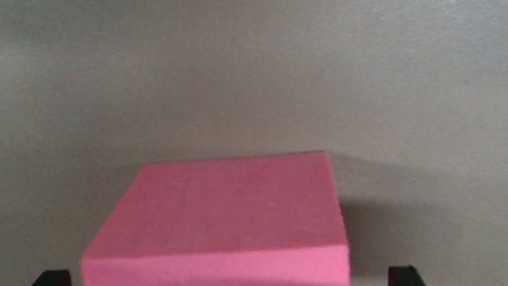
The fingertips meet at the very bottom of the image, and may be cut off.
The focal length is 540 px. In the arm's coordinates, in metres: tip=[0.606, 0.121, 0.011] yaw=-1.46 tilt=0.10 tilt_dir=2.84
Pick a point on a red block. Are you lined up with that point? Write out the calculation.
Red block: pixel (215, 258)
Going straight down, the gripper lands at: (231, 275)
Gap right in the picture ≈ 0.001 m
Gap up in the picture ≈ 0.029 m
Picture right, in the arm's axes = (cos(yaw), sin(yaw)) = (cos(-1.46), sin(-1.46)) = (0.111, -0.994)
Picture up, in the arm's axes = (-sin(yaw), cos(yaw)) = (0.994, 0.111)
Move = gap right · picture right + gap up · picture up = 0.001 · (0.111, -0.994) + 0.029 · (0.994, 0.111) = (0.029, 0.002) m
Goal = tip + move = (0.606, 0.121) + (0.029, 0.002) = (0.635, 0.123) m
Distance to move = √(0.029² + 0.002²) = 0.029 m
Lined up (within 0.02 m)? 0.029 ≥ 0.02, so no
